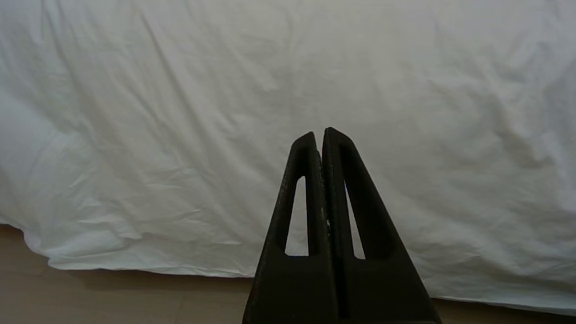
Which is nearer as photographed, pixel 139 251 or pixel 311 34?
pixel 311 34

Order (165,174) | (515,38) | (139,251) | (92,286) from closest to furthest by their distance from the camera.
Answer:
(515,38), (165,174), (139,251), (92,286)

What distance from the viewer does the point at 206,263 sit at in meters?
0.580

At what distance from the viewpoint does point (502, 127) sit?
17.41 inches

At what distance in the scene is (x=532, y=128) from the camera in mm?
438

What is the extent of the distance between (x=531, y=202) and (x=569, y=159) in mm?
67

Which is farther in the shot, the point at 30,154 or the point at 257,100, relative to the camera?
the point at 30,154

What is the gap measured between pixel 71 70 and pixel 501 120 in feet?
1.823

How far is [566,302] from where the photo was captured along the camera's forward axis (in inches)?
21.01

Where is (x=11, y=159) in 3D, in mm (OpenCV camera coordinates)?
(-413, -4, 546)

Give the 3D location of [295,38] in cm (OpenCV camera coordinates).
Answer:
(0.9, -15.4, 46.2)

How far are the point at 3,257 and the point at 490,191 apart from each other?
98.9cm

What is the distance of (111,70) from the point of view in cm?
48.1

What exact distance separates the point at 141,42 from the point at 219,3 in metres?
0.112

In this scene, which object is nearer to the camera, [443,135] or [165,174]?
[443,135]

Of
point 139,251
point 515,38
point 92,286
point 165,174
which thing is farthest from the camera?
point 92,286

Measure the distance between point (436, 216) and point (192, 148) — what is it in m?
0.338

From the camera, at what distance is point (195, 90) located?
47.1 cm

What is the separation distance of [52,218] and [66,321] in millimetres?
289

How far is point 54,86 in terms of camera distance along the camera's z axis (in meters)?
0.511

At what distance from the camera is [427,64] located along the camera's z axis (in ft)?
1.426

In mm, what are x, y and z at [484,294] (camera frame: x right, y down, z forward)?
(295, 200, 554)

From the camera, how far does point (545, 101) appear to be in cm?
42.9
